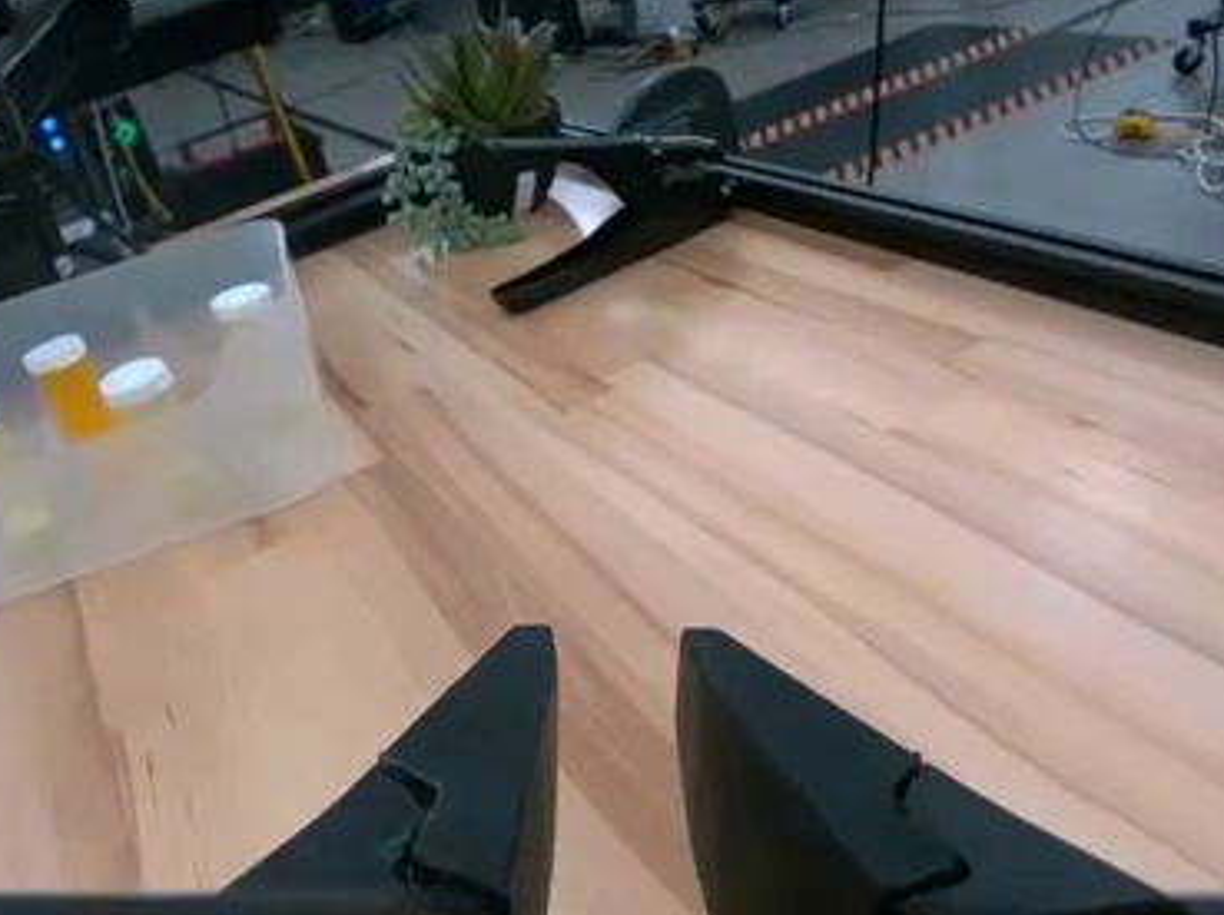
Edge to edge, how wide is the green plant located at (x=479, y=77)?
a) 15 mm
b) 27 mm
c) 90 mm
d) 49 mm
c
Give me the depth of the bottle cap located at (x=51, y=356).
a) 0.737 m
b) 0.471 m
b
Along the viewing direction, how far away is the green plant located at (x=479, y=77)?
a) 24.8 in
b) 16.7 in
a
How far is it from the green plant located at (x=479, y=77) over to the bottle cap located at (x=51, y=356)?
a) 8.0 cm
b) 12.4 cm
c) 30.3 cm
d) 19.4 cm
c
